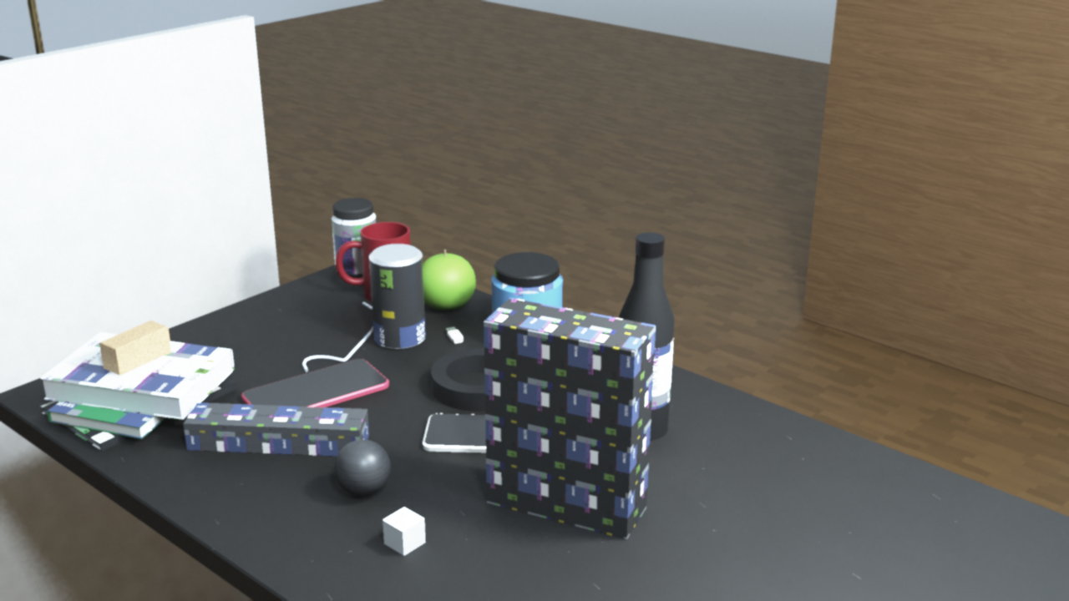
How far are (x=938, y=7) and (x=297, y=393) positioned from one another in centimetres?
197.6

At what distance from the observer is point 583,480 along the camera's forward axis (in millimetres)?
1152

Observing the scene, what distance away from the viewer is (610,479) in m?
1.139

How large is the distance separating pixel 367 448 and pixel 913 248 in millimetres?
2125

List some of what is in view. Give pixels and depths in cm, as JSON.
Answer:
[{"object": "block", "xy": [403, 531], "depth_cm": 112.6}, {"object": "book", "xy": [143, 385], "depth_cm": 132.9}]

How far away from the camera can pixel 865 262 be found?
10.150 ft

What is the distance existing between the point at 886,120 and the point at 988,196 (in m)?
0.306

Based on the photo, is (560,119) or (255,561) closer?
(255,561)

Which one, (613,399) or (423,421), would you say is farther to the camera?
(423,421)

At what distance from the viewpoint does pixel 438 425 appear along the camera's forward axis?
4.386 ft

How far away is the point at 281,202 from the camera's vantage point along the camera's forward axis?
4.098m

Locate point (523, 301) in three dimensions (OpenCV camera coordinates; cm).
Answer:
(-1.1, 0.1, 116.6)

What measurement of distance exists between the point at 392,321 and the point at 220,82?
1.919 feet

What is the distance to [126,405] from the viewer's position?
52.33 inches

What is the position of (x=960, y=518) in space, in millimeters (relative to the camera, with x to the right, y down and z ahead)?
(425, 218, 1193)

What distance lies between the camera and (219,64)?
1.829m

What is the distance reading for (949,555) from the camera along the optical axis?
113.9 centimetres

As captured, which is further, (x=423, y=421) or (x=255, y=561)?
(x=423, y=421)
